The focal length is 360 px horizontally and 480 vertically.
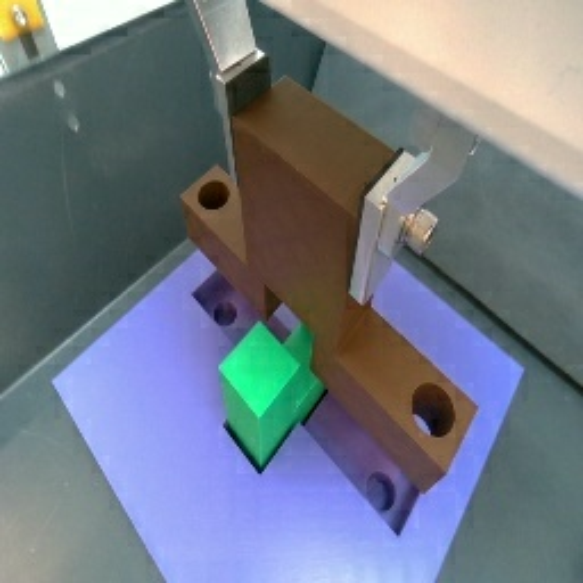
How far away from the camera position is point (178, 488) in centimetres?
20.4

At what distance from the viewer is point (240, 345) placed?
0.616 ft

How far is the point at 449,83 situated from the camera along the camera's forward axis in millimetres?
67

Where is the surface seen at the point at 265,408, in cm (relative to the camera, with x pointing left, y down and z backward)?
(1.0, 4.3, -17.2)

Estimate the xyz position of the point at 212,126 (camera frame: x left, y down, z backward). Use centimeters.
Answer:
(7.1, -12.1, -34.7)

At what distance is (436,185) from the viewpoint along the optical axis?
3.79 inches

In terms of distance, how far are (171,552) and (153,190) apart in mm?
228

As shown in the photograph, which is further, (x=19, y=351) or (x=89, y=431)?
(x=19, y=351)

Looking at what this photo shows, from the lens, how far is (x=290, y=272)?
0.162 meters

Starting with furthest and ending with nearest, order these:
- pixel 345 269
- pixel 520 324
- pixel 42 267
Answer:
1. pixel 520 324
2. pixel 42 267
3. pixel 345 269

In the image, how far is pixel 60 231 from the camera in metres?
0.276

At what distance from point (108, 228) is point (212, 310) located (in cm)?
10.9

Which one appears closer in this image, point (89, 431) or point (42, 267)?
point (89, 431)

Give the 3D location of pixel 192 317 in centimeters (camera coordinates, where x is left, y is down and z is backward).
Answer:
(6.7, 1.4, -25.7)

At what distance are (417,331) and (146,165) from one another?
9.81 inches

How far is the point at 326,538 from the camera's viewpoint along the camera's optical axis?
19.5 cm

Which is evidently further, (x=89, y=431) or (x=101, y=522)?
(x=101, y=522)

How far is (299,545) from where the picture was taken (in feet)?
0.634

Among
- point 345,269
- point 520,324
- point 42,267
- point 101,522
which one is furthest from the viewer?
point 520,324

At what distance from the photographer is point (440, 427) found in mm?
173

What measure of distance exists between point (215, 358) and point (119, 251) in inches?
5.47

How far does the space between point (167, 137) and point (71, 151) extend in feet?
0.261

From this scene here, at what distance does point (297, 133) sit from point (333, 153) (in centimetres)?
1.5
